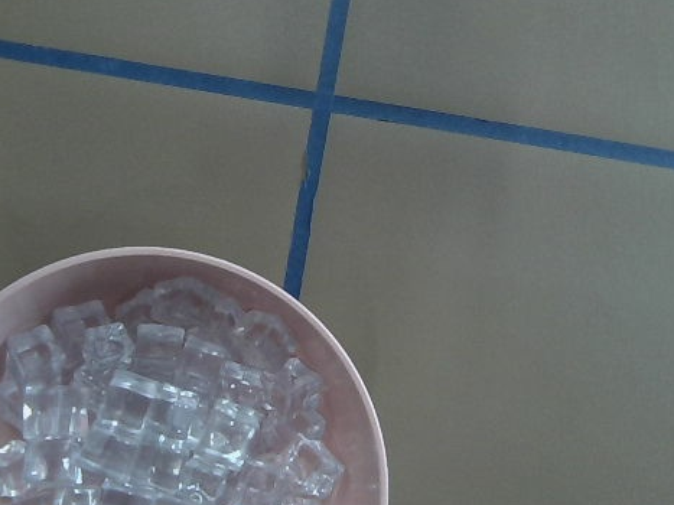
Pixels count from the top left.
Q: Estimate depth: the surface at (365,260). Use cm. Tell me briefly.
A: Depth: 37.5 cm.
Q: Give me the depth of the surface at (453,165). Use cm. Tell me briefly.
A: I'd estimate 38.1 cm.
Q: Could you tell me how far apart the surface at (113,336) and the surface at (152,305) really are in cm? Tell me briefly.
A: My estimate is 2.4 cm.
Q: How far back from the lens is the surface at (113,336) in cm? Tell me briefly.
A: Maybe 30.9 cm.
Q: Guess how far the surface at (315,58) is from the lens. Use cm. Tell me briefly.
A: That's 37.6 cm.
Q: Next: the surface at (612,15) or the surface at (152,305), which is closer to the camera? Tell me briefly.
A: The surface at (152,305) is closer.
Q: How far back from the lens is the surface at (299,407) in cm? Tell me briefly.
A: Depth: 32.6 cm.
